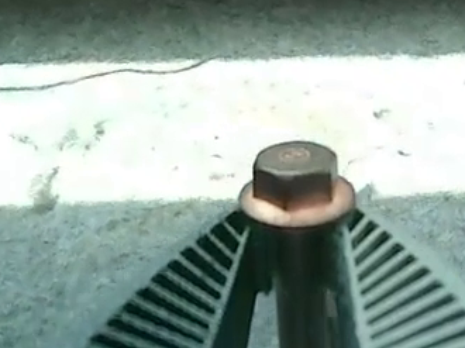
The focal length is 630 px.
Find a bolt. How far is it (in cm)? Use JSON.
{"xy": [295, 174], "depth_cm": 11.2}
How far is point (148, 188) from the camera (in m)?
0.338
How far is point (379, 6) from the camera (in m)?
0.448
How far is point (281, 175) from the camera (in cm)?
11.3
